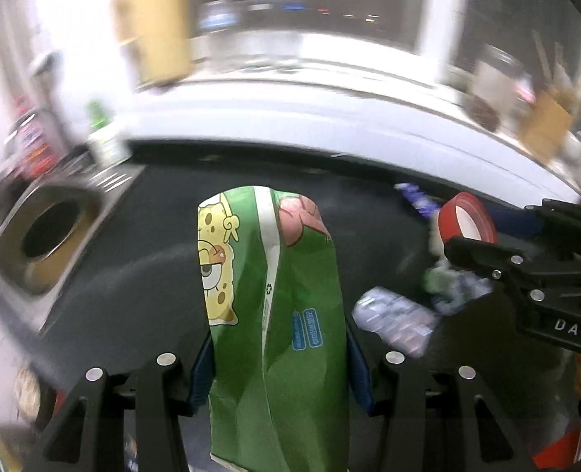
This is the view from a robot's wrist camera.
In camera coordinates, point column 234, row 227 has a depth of 92 millimeters.
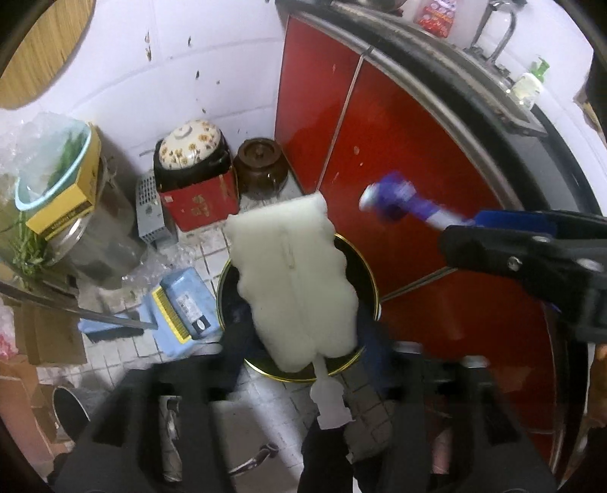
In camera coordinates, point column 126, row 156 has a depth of 644 millimeters.
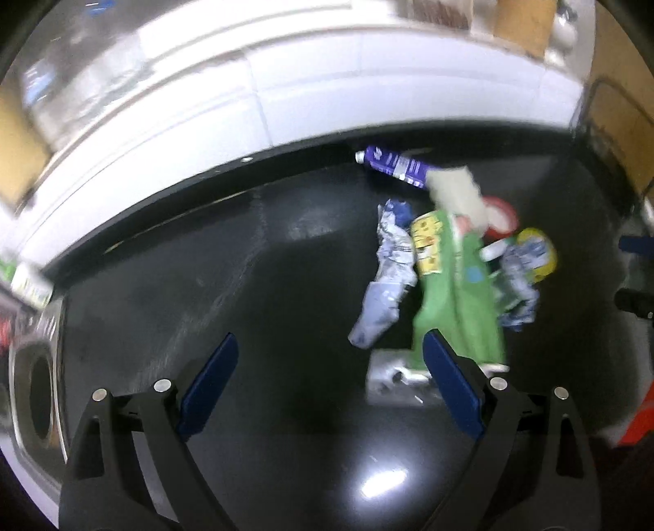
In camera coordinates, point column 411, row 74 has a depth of 215 millimeters.
